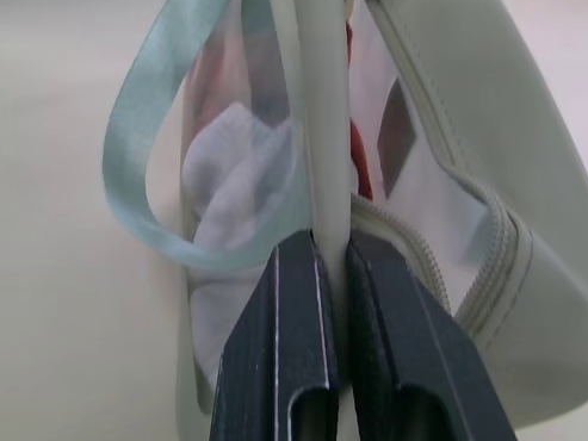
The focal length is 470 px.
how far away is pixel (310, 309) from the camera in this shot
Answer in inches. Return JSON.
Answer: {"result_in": 2.7}
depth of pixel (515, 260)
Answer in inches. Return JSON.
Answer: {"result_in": 3.5}
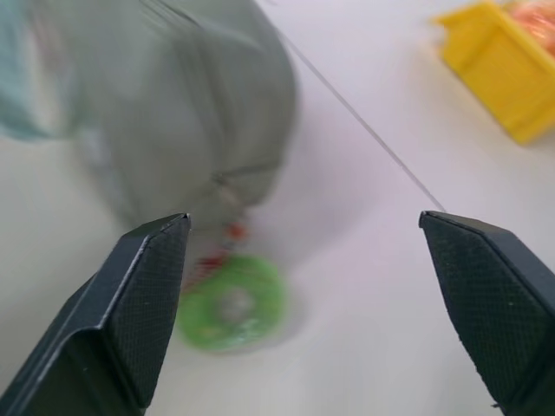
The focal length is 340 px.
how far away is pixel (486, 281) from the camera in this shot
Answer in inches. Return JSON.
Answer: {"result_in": 2.8}
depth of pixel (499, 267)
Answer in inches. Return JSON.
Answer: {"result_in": 2.6}
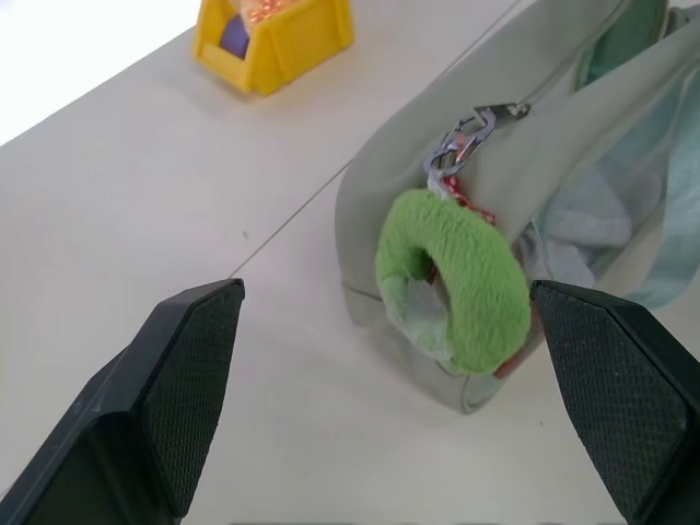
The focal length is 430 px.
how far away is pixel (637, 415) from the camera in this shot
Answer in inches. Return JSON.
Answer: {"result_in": 2.6}
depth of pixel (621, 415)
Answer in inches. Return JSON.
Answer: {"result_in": 2.8}
